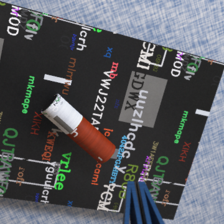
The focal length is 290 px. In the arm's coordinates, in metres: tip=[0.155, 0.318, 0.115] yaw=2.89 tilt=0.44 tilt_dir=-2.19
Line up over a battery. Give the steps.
Battery: at (78, 129)
Spot straight below the gripper: (89, 123)
Offset right in the image ≈ -0.010 m
Offset up in the image ≈ -0.002 m
Image right, in the arm's axes = (cos(yaw), sin(yaw)) = (cos(2.89), sin(2.89)) = (-0.969, 0.249)
Image up, in the arm's axes = (-sin(yaw), cos(yaw)) = (-0.249, -0.969)
Move = offset right × image right + offset up × image up = -0.010 × (-0.969, 0.249) + (-0.002) × (-0.249, -0.969) = (0.010, -0.001) m
Goal = tip + move = (0.155, 0.318) + (0.010, -0.001) = (0.165, 0.317) m
Distance to move = √(0.010² + (-0.001)²) = 0.010 m
Lined up already (within 0.02 m)? 0.010 < 0.02, so yes
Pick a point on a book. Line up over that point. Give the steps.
Book: at (94, 77)
Spot straight below the gripper: (89, 123)
Offset right in the image ≈ 0.007 m
Offset up in the image ≈ 0.037 m
Image right, in the arm's axes = (cos(yaw), sin(yaw)) = (cos(2.89), sin(2.89)) = (-0.969, 0.249)
Image up, in the arm's axes = (-sin(yaw), cos(yaw)) = (-0.249, -0.969)
Move = offset right × image right + offset up × image up = 0.007 × (-0.969, 0.249) + 0.037 × (-0.249, -0.969) = (-0.016, -0.034) m
Goal = tip + move = (0.155, 0.318) + (-0.016, -0.034) = (0.139, 0.284) m
Distance to move = √((-0.016)² + (-0.034)²) = 0.038 m
Lined up already (within 0.02 m)? 0.038 ≥ 0.02, so no
